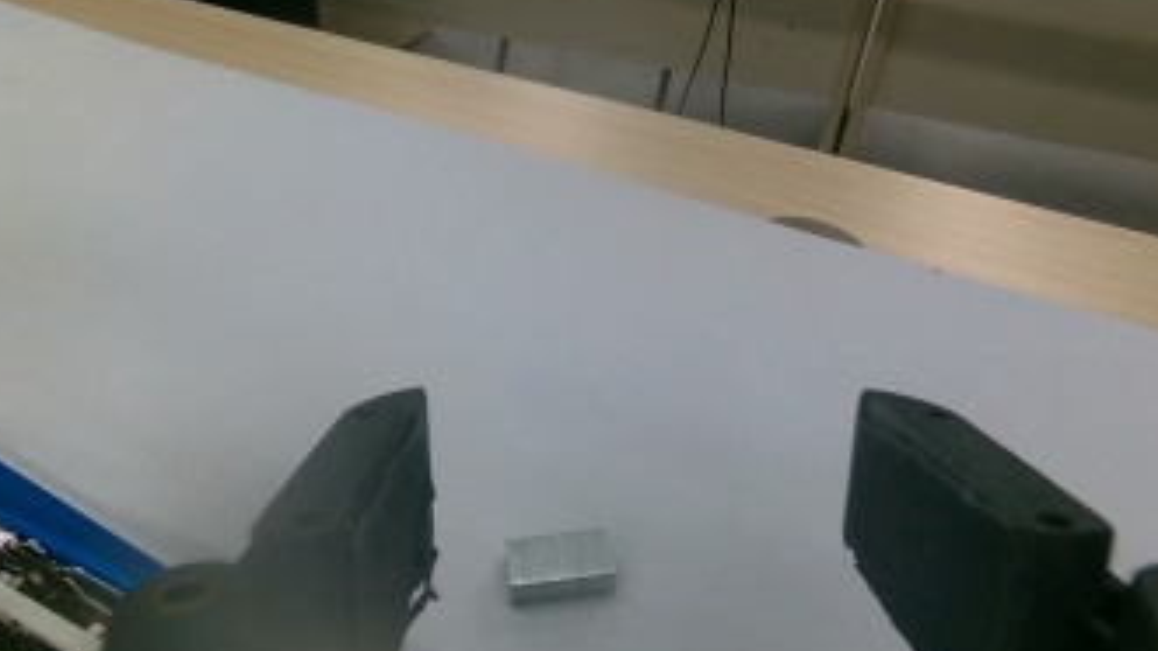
The staple block width? Tell me briefly.
=> The staple block: about 15 millimetres.
Where along the depth axis is the staple block, counting from the camera? Tell me briefly.
=> 171 millimetres, roughly.
How much length does the staple block have? Tell me briefly.
=> 24 millimetres.
